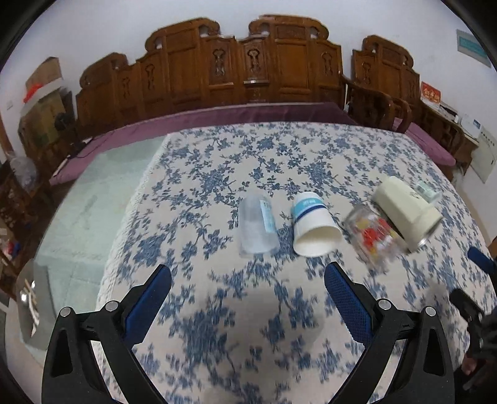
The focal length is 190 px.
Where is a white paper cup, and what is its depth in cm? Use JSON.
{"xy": [316, 233], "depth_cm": 25.1}
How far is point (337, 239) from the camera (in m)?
0.251
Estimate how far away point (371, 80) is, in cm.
93.1
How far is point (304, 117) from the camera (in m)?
0.906
